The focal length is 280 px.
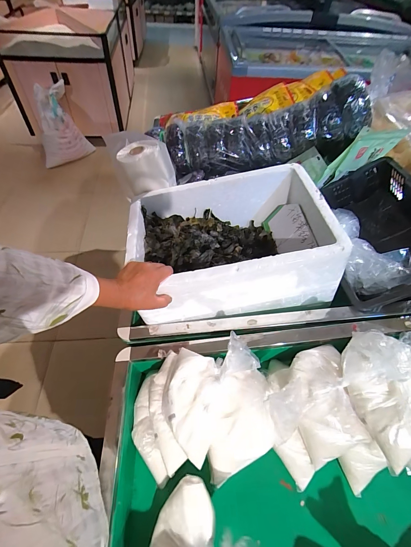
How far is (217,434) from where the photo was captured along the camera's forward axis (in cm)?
47.7

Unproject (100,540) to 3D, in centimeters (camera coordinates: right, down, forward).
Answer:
(-13.0, 33.0, 34.1)

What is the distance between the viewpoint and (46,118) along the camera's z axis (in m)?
2.103

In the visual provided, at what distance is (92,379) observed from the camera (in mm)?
1311

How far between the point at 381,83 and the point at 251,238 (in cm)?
121.0

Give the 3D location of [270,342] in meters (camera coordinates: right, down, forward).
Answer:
(0.136, 0.145, 0.578)

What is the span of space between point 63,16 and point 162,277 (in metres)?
2.459

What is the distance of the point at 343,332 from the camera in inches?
22.51

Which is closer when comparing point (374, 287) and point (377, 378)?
point (377, 378)

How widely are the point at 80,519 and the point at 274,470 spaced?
0.352m

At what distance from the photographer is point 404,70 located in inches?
51.33

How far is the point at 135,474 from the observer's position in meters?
0.528

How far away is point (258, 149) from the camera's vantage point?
0.962 metres

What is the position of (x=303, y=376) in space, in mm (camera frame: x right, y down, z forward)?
(182, 192, 514)

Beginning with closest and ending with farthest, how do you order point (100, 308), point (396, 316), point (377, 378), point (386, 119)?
1. point (377, 378)
2. point (396, 316)
3. point (386, 119)
4. point (100, 308)

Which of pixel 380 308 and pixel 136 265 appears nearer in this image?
pixel 136 265

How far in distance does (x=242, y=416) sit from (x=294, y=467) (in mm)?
147

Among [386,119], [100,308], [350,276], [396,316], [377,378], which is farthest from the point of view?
[100,308]

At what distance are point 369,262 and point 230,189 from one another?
0.392 metres

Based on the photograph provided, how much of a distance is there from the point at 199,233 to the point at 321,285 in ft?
1.011

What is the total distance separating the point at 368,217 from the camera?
80.7 centimetres

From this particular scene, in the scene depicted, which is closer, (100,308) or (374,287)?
(374,287)

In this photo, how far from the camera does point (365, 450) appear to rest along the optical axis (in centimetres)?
47.2
